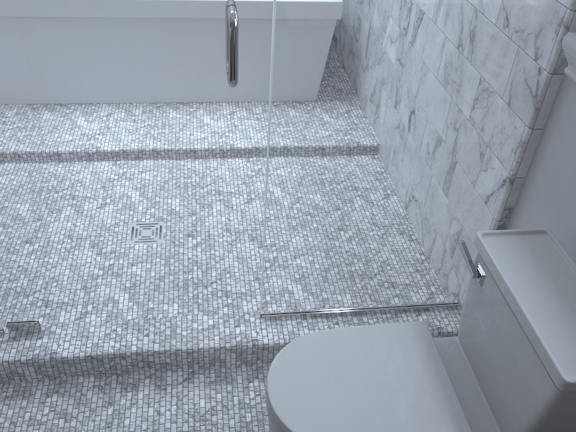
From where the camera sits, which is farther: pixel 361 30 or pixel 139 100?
pixel 361 30

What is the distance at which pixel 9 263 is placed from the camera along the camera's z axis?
3.38 meters

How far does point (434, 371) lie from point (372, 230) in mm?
2694

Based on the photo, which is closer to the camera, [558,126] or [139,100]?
[558,126]

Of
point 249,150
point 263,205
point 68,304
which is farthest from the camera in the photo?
point 249,150

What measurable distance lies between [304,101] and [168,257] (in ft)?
6.02

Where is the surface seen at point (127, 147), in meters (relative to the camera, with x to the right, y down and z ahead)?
(-1.06, -0.45, 3.87)

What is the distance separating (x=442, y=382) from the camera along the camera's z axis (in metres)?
1.41

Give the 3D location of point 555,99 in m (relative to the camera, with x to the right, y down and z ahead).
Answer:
(0.71, -0.31, 1.57)

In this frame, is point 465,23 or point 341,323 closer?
point 341,323

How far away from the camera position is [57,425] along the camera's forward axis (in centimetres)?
176

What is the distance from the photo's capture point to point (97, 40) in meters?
4.12

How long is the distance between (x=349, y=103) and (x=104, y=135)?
194cm

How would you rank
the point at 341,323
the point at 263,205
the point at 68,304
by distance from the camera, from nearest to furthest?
1. the point at 341,323
2. the point at 68,304
3. the point at 263,205

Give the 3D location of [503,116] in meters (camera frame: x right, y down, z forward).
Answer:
(1.43, -0.66, 3.93)

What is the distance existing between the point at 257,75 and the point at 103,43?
3.68ft

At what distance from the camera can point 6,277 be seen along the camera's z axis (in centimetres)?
335

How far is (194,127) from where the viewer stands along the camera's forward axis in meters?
4.12

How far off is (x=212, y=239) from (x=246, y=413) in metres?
1.83

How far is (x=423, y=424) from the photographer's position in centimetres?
132

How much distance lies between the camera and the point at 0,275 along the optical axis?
11.0ft

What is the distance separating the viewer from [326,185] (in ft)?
13.6

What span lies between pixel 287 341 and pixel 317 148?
2538 millimetres
